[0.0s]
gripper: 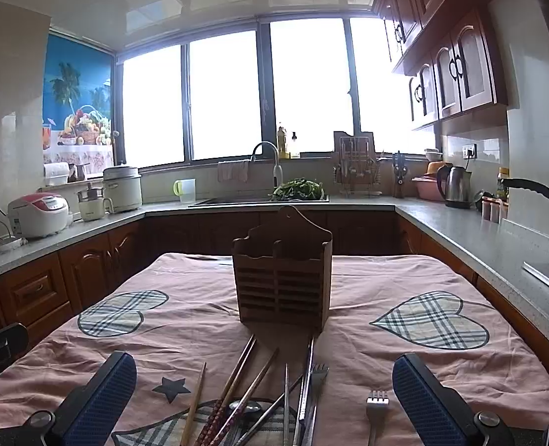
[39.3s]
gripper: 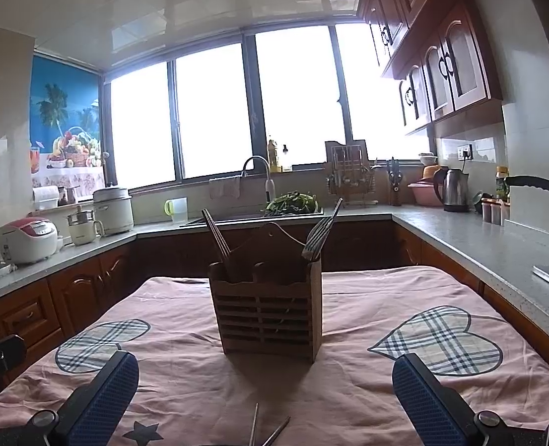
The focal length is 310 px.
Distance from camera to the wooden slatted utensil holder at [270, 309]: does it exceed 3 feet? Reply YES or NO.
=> NO.
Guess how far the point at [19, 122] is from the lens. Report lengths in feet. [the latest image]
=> 4 feet or so.
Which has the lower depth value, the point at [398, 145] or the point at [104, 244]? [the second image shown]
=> The point at [104, 244] is closer.
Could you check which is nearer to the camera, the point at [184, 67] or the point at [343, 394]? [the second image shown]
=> It's the point at [343, 394].
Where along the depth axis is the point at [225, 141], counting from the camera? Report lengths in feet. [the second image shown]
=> Its depth is about 8 feet.
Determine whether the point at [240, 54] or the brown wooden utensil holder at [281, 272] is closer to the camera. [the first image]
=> The brown wooden utensil holder at [281, 272] sits closer.
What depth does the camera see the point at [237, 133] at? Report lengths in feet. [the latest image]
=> Roughly 7 feet from the viewpoint.
